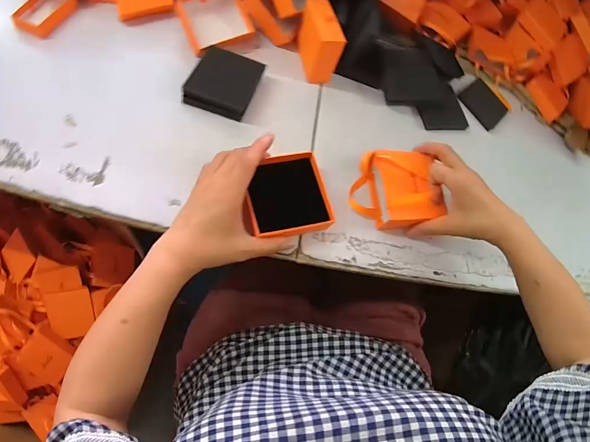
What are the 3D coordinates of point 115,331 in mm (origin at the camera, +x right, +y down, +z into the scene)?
(-167, 106, 294)

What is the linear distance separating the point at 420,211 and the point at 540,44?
48.6 cm

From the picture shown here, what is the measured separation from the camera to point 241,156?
0.353 m

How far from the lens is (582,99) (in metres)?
0.536

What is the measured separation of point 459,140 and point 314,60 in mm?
262

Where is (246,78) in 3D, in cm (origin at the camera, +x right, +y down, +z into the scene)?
(-6.0, -17.9, 42.3)

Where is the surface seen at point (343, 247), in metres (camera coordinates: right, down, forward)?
(0.056, 0.031, 0.417)

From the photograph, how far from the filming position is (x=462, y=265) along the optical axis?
447mm

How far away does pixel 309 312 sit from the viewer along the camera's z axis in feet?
1.661

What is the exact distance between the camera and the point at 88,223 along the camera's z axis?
0.779 m

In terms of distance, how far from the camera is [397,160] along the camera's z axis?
0.426 meters

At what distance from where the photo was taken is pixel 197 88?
0.401m

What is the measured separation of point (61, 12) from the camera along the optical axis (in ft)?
1.345

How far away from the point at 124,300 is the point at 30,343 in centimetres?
37.7

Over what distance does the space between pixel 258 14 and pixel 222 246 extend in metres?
0.329

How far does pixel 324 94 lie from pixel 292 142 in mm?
96

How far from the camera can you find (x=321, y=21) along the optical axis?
0.409 metres
